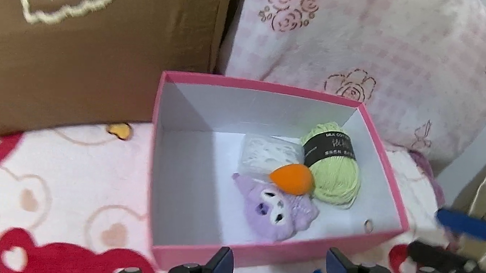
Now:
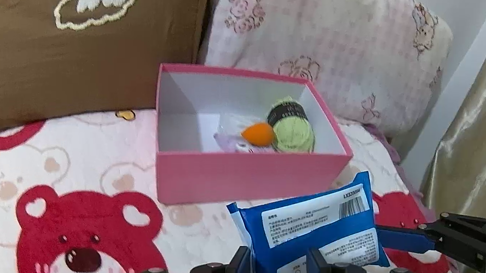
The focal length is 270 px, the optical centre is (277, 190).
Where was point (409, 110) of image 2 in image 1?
[462, 142]
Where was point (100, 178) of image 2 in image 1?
[85, 226]
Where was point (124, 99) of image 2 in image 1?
[115, 113]
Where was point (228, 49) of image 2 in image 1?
[261, 51]
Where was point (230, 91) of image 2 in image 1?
[259, 109]
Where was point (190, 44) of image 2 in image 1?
[207, 42]
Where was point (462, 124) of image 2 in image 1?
out of view
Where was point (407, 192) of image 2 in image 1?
[446, 245]
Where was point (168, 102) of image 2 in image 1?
[174, 117]
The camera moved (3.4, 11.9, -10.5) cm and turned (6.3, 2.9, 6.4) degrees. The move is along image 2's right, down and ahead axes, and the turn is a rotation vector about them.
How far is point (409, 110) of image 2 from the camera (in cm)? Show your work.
Match in image 1: (462, 142)
Lens distortion: too large to triangulate
Depth by eye ≈ 66.5 cm
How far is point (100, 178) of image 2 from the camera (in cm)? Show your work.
Match in image 1: (85, 226)
Lens distortion: too large to triangulate
Depth by eye ≈ 35.3 cm
